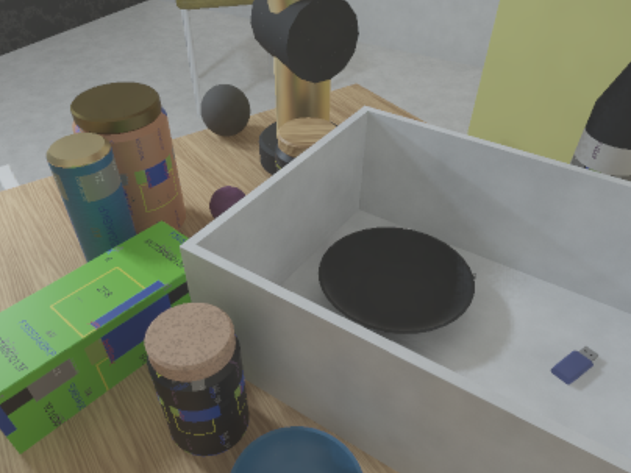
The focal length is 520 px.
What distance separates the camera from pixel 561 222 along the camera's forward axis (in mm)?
469

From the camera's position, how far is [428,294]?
0.486 m

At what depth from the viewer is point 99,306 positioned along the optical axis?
0.384 m

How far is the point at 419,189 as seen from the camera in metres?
0.535

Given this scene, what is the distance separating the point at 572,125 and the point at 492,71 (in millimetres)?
189

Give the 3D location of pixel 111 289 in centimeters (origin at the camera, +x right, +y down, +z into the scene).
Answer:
(-16.0, 4.2, 39.9)

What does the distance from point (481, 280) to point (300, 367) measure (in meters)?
0.234

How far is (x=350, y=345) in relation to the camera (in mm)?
308

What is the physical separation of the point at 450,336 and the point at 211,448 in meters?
0.225

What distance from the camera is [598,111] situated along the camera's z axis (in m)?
0.483

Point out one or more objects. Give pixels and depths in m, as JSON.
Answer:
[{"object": "bowl", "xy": [395, 280], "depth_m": 0.500}, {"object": "box", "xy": [71, 336], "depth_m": 0.361}, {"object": "ball", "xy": [225, 110], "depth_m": 0.681}, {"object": "USB stick", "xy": [575, 364], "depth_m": 0.422}]

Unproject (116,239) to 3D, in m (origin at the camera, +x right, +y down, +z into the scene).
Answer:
(-0.185, 0.003, 0.474)

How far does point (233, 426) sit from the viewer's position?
348mm

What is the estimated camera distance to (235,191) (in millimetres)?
552
